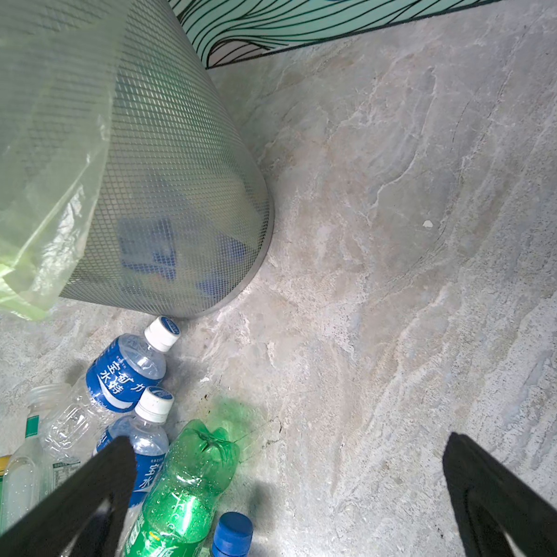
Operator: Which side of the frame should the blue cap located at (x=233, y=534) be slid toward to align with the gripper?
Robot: Right.
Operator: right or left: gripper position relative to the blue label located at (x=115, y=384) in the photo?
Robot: Right.
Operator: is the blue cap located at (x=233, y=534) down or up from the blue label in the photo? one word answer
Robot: Down.
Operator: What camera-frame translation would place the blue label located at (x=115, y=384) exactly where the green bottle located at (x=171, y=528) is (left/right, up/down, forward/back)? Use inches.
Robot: 3 inches right, then 3 inches down, then 2 inches back.
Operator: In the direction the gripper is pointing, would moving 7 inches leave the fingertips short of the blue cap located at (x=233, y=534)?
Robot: No.
